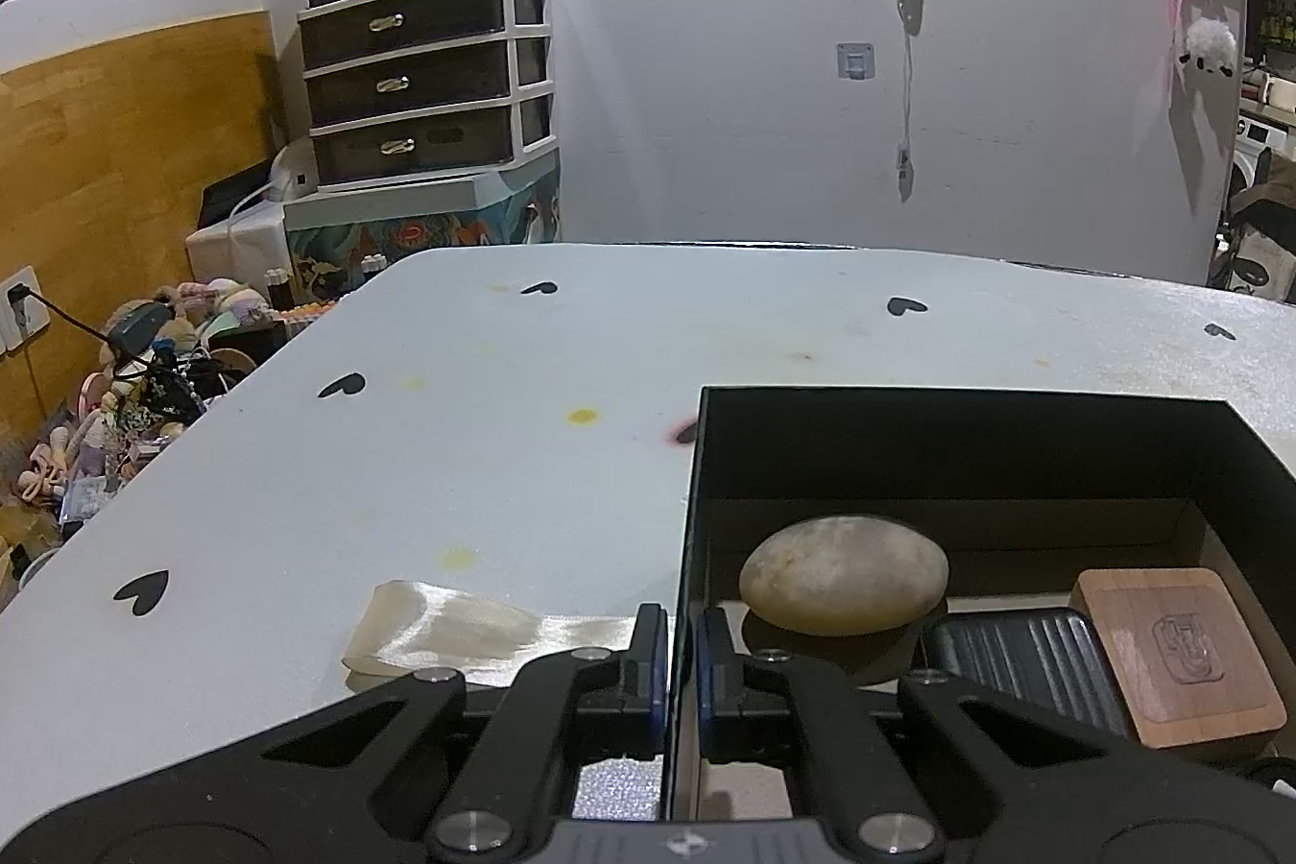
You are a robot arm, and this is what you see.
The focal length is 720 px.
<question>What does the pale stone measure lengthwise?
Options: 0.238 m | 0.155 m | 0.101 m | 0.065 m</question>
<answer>0.065 m</answer>
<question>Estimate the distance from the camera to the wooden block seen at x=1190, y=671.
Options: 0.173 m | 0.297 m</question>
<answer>0.173 m</answer>
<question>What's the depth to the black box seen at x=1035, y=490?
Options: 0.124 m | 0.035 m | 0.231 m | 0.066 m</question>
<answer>0.231 m</answer>
